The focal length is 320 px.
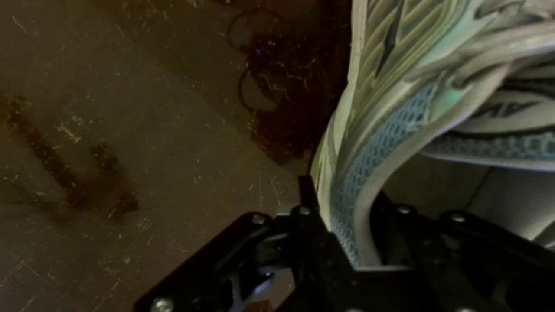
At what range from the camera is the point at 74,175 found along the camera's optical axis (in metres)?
0.217

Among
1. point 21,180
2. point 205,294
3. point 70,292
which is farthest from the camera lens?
point 70,292

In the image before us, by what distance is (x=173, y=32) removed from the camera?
186 millimetres

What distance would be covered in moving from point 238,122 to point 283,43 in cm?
5.6

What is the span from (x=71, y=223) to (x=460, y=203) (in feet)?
0.899

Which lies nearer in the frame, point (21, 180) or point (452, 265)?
point (452, 265)

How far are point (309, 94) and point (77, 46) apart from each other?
5.58 inches

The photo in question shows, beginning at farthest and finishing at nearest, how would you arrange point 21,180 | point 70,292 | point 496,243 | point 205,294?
point 70,292
point 21,180
point 496,243
point 205,294

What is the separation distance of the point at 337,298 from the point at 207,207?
162 millimetres

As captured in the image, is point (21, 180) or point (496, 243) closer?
point (496, 243)

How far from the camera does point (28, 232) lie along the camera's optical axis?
23.3cm

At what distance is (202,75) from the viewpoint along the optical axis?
0.635 ft

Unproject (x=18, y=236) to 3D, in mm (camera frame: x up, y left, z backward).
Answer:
(-58, 192, -235)

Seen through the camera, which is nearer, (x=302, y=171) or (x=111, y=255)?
(x=302, y=171)

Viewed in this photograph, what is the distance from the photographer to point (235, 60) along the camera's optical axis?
7.49 inches

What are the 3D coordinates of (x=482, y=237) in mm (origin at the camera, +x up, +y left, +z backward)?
(-27, -70, -109)

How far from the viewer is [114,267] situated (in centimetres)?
24.1

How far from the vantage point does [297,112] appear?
0.200 metres

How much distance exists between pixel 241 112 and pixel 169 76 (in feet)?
0.158

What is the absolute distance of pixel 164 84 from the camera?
0.643ft

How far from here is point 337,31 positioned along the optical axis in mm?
184

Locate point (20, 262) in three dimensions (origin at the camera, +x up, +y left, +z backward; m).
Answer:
(-0.079, 0.197, -0.242)

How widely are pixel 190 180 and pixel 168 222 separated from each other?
3.8cm
